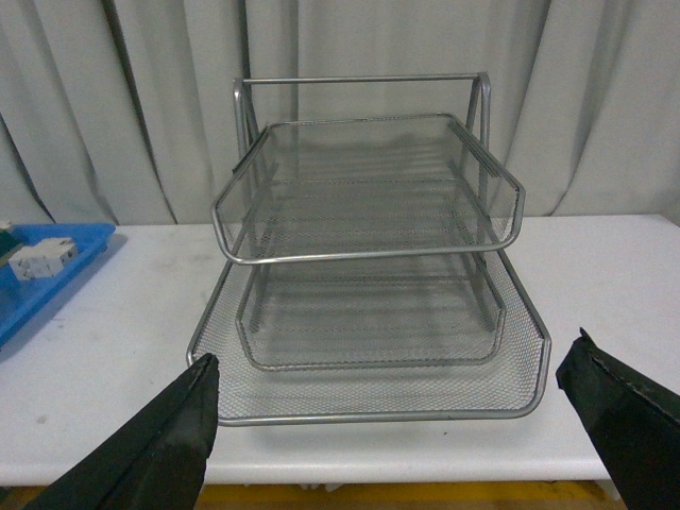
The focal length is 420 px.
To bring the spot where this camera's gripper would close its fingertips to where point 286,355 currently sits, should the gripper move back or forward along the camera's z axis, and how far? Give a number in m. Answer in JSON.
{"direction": "forward", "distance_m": 0.363}

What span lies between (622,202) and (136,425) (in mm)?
812

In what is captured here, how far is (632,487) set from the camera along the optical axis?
8.1 centimetres

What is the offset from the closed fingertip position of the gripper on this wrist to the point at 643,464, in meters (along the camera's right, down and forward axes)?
(0.048, 0.015, -0.023)

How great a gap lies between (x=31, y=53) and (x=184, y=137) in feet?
0.745

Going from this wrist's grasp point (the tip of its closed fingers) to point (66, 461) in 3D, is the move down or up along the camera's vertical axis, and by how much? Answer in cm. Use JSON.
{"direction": "down", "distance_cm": 15.5}

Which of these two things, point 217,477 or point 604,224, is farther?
point 604,224

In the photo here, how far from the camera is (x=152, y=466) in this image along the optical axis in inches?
2.78

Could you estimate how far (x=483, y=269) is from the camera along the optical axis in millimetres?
429

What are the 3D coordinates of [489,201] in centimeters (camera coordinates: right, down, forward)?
(14.4, -5.7, 40.9)

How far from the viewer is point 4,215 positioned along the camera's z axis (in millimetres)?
751

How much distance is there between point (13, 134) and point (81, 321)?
1.177ft

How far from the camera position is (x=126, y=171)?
2.259 ft

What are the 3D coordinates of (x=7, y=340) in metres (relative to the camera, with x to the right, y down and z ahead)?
(-0.403, 0.097, 0.508)

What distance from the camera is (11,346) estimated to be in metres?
0.499

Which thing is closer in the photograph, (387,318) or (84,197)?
(387,318)

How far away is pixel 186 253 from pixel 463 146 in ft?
1.448

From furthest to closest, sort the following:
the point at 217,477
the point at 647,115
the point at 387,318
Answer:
the point at 647,115, the point at 387,318, the point at 217,477

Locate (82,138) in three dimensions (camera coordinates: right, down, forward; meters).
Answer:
(-0.409, -0.193, 0.665)

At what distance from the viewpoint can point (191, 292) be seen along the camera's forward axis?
579 millimetres

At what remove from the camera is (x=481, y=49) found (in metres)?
0.580

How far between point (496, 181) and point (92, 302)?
0.528 metres

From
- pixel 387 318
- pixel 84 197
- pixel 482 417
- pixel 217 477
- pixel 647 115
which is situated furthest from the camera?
pixel 84 197

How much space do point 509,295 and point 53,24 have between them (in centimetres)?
66.3

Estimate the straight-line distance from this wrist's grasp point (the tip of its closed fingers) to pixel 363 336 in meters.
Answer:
0.394

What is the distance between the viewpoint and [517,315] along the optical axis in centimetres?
33.3

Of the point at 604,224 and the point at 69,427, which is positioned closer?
the point at 69,427
